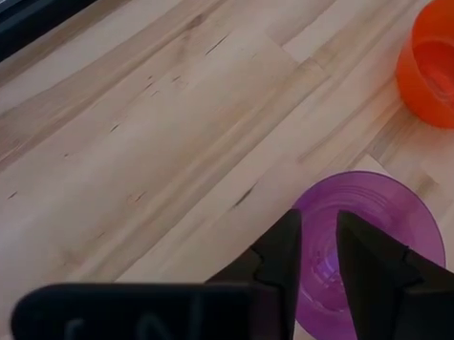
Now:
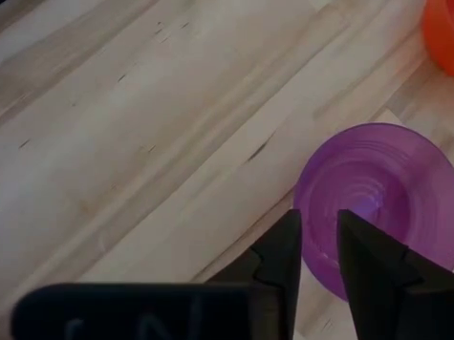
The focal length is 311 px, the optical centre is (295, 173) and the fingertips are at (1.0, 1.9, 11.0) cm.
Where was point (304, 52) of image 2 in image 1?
[288, 101]
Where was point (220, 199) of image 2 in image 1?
[206, 244]
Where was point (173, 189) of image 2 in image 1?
[161, 235]
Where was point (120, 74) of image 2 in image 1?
[113, 124]
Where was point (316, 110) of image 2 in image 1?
[300, 155]
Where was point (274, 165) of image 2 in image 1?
[260, 210]
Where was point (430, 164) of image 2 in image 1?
[407, 207]
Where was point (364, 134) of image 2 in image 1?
[346, 179]
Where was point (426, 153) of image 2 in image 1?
[403, 196]
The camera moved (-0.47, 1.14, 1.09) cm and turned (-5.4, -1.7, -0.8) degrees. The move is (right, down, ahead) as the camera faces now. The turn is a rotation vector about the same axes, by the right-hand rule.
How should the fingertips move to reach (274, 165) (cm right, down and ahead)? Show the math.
Match in image 1: (260, 210)
Lens distortion: small
Corrected for the turn = (260, 210) rotated by (5.4, 1.7, 0.8) degrees = (269, 180)
Disparity in y = 180 − 165 = 15 px
Pixels from centre = 180 − 173 = 7 px
Depth = (focal length × move down − pixels from centre × move ahead) / disparity = (311 × 1.14 − 7 × 1.09) / 15 = (354.54 − 7.63) / 15 = 346.91 / 15 = 23.1 cm
Right of the camera = (x − centre x) × depth / focal length = (274 − 295) × 23.1 / 311 = -1.6 cm
Down from the camera = (y − centre y) × depth / focal length = (165 − 173) × 23.1 / 311 = -0.6 cm
Offset = (right, down, depth) − fingertips = (-1.6, -0.6, 23.1) − (1.0, 1.9, 11.0) = (-2.6, -2.5, 12.1) cm
Would closing now pinch that exact spot? no
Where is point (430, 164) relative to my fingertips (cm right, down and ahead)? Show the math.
Match in image 1: (407, 207)
Lens distortion: small
Corrected for the turn = (407, 207) rotated by (5.4, 1.7, 0.8) degrees = (417, 179)
Disparity in y = 179 − 164 = 15 px
Pixels from centre = 179 − 173 = 6 px
Depth = (focal length × move down − pixels from centre × move ahead) / disparity = (311 × 1.14 − 6 × 1.09) / 15 = (354.54 − 6.54) / 15 = 348 / 15 = 23.2 cm
Right of the camera = (x − centre x) × depth / focal length = (430 − 295) × 23.2 / 311 = 10.1 cm
Down from the camera = (y − centre y) × depth / focal length = (164 − 173) × 23.2 / 311 = -0.7 cm
Offset = (right, down, depth) − fingertips = (10.1, -0.7, 23.2) − (1.0, 1.9, 11.0) = (9.1, -2.6, 12.2) cm
Would closing now pinch that exact spot? no
